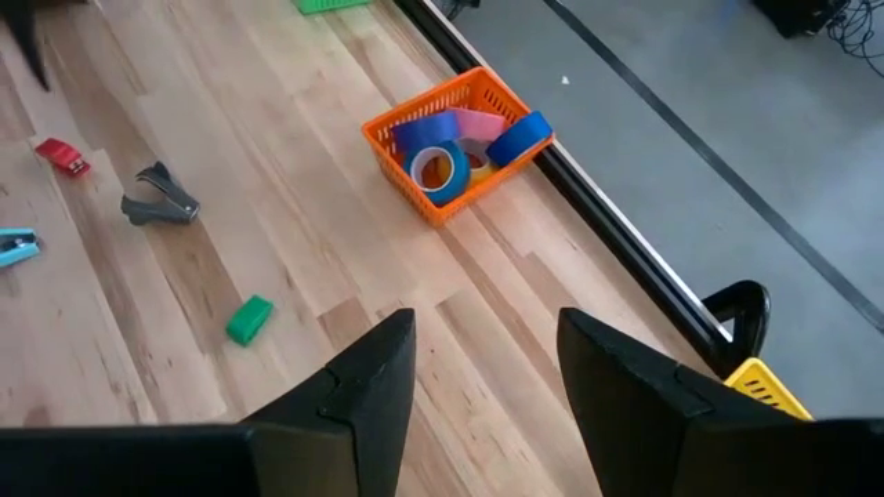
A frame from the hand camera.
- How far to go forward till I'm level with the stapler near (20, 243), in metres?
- 0.236 m.
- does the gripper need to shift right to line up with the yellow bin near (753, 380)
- Yes.
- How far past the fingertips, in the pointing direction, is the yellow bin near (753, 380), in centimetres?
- 20.4 cm.
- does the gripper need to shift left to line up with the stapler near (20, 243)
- Yes.
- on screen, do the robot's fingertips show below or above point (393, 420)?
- Above.
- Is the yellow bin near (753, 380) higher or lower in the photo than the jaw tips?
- Lower.
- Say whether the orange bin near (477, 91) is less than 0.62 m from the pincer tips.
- Yes.
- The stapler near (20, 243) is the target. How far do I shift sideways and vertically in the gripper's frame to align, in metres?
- Left: 0.355 m; down: 0.065 m.
